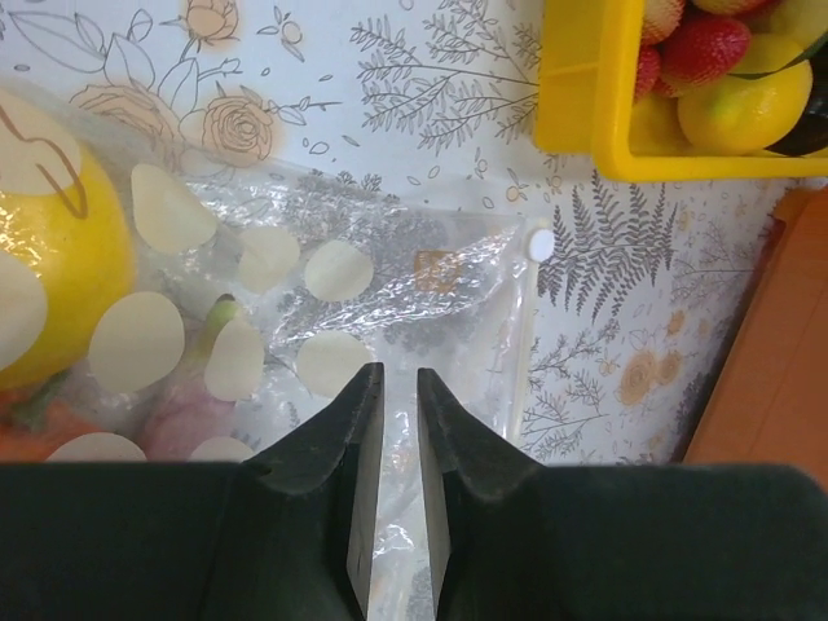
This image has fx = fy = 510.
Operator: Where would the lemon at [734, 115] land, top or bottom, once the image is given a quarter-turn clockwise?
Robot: Bottom.
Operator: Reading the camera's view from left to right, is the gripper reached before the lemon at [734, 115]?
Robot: Yes.
